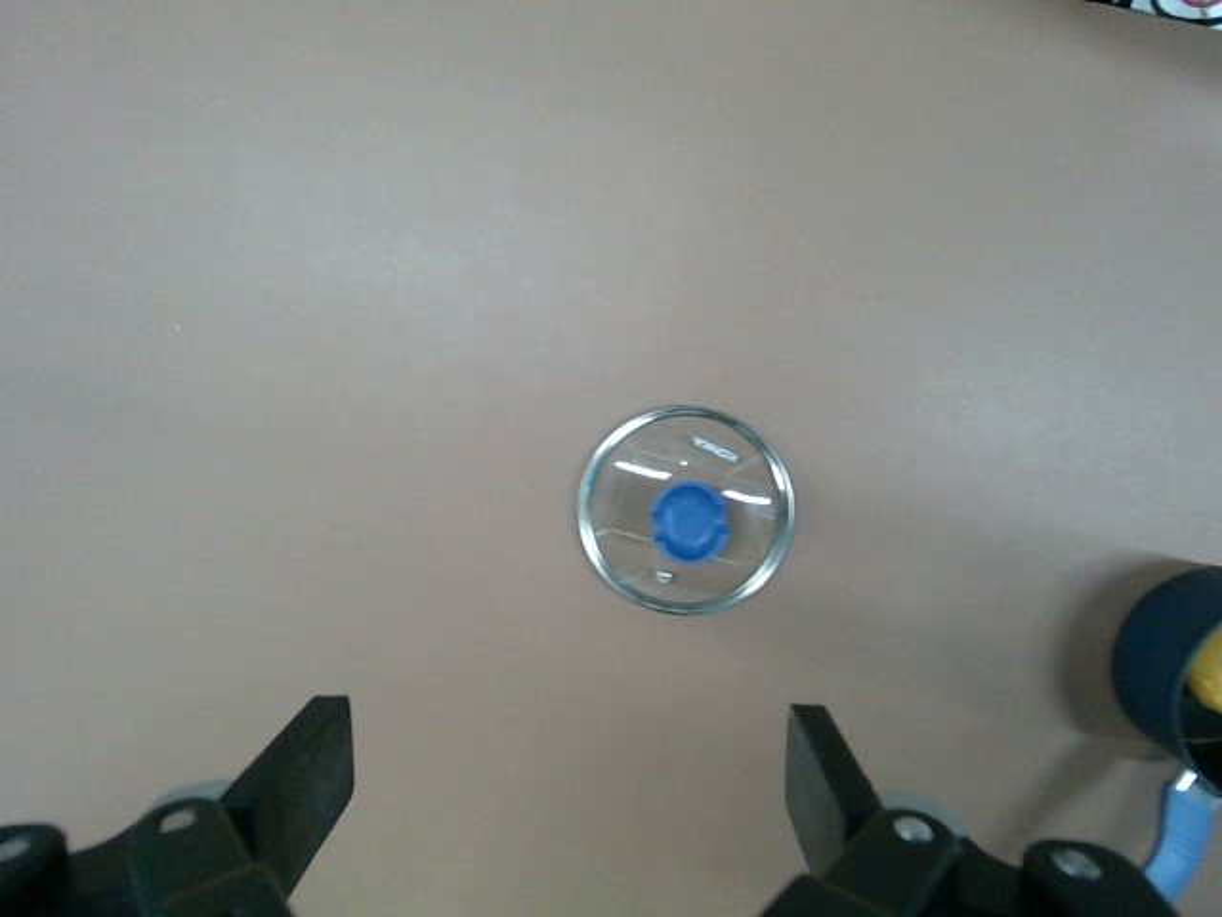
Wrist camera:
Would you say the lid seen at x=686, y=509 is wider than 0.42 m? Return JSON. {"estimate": false}
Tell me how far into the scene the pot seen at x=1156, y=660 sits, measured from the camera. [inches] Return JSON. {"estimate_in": 22}
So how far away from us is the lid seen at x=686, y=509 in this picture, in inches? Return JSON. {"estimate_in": 22}
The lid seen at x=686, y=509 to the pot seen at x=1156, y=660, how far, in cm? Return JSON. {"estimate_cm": 37}
